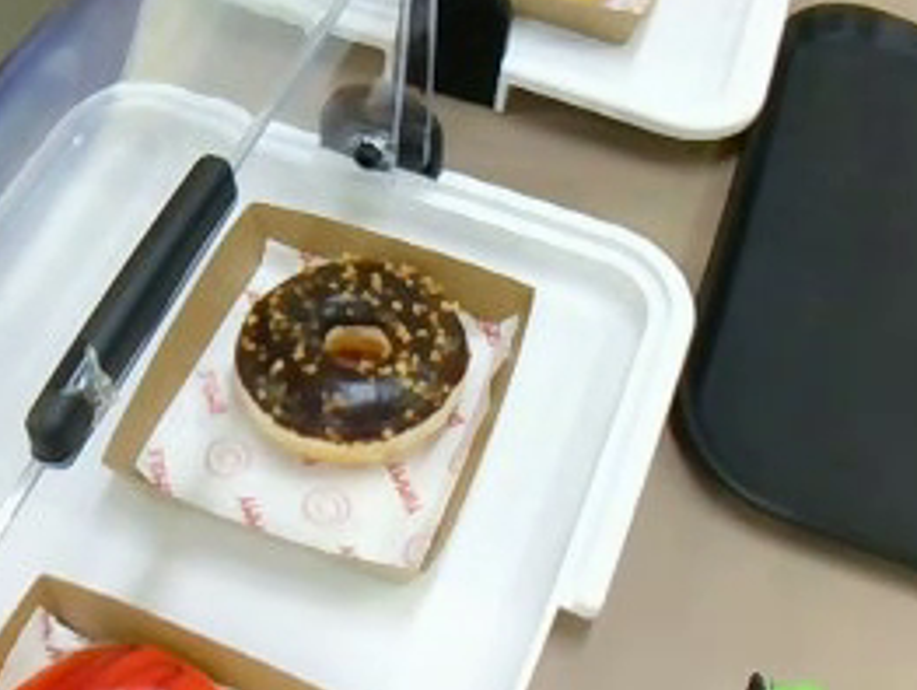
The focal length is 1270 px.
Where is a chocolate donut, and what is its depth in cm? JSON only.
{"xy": [355, 348], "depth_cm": 50.8}
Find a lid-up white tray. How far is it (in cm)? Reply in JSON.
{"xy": [432, 653], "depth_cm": 45.6}
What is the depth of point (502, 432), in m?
0.51
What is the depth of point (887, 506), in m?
0.49
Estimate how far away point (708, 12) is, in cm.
66.5
